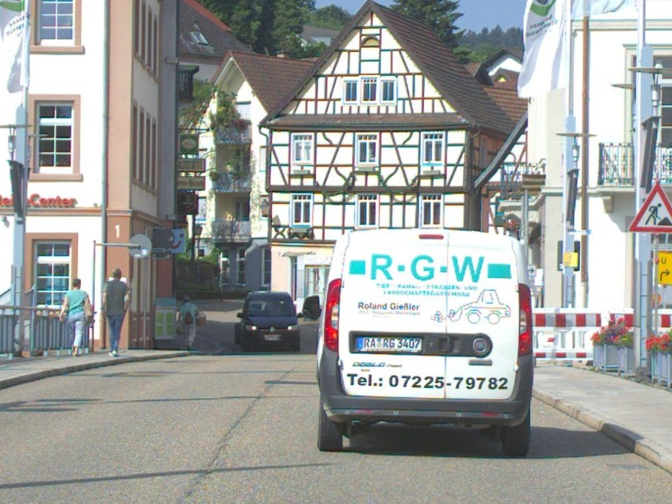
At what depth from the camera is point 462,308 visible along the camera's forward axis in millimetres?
19617

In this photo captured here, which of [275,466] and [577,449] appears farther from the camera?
[577,449]

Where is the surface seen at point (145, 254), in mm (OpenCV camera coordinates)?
(-4820, 78, 62538)

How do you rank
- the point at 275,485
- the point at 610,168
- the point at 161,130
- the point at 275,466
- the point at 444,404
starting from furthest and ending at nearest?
the point at 161,130 > the point at 610,168 > the point at 444,404 > the point at 275,466 > the point at 275,485

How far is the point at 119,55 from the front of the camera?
62.8m

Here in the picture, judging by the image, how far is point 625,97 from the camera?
52650 mm

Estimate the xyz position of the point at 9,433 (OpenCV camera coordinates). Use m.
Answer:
(-2.74, 1.51, 20.74)

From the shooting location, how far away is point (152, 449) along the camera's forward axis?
62.9 feet

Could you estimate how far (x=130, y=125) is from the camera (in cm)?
6267

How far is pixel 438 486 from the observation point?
16548 mm

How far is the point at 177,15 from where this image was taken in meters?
69.1

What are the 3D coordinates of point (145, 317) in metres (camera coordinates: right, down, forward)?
(-4.82, 1.64, 62.48)

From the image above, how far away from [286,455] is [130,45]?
44519 millimetres

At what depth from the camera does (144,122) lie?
62.6 meters

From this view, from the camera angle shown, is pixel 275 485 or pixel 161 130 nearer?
pixel 275 485

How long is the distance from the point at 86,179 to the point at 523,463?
4466cm

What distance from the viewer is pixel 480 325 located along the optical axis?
19610 mm

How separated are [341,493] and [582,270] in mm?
37318

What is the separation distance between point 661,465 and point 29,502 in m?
5.91

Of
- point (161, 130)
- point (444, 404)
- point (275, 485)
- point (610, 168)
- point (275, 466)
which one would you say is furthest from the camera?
point (161, 130)

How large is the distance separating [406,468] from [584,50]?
3145 centimetres

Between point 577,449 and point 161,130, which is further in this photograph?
point 161,130

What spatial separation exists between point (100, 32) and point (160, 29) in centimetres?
259
